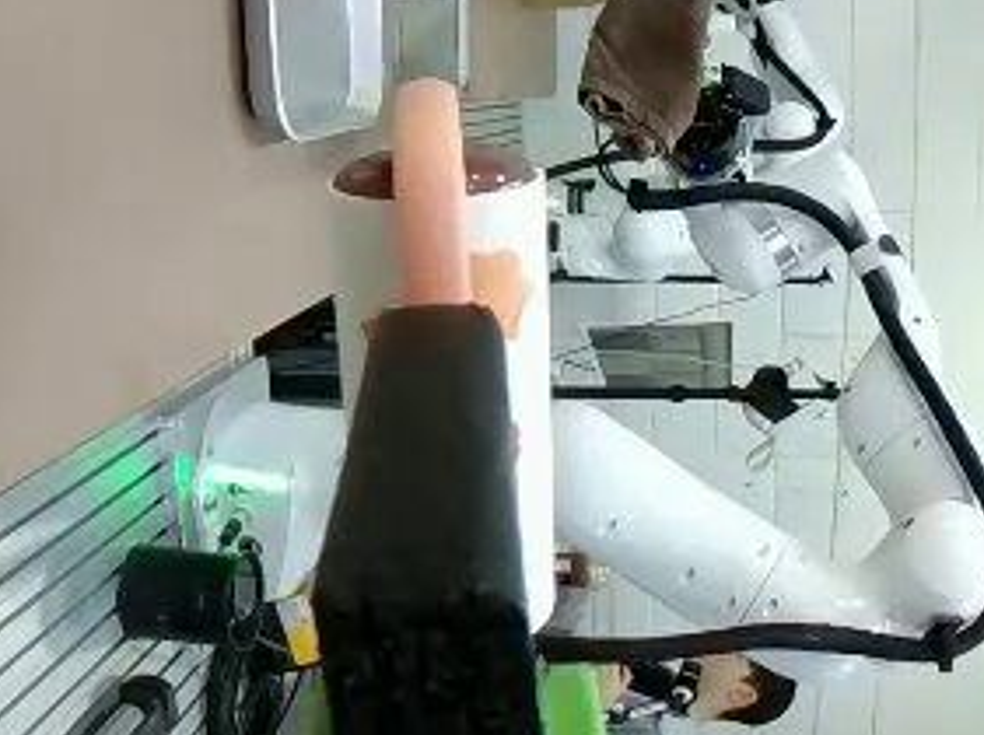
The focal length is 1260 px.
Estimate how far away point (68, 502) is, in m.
0.905
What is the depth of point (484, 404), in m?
0.135
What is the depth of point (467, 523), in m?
0.111
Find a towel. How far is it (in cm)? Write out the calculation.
Pixel: (635, 82)
Endpoints: (592, 35), (698, 71)
Apparent size = sqrt((698 - 592)^2 + (71 - 35)^2) = 112 px
Physical size ≈ 9.1 cm
Distance from the camera = focal length * physical size / apparent size = 1260 * 9.1 / 112 = 102.4 cm
